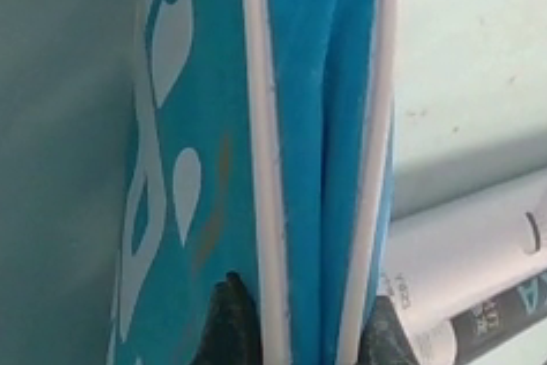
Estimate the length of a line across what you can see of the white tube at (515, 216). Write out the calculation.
Physical size ≈ 6.4 cm
Opposite edges: (499, 185), (543, 268)
Apparent size = √((543 - 499)² + (268 - 185)²) = 94 px
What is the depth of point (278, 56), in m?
0.118
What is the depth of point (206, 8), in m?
0.141
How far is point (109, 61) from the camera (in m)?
0.312
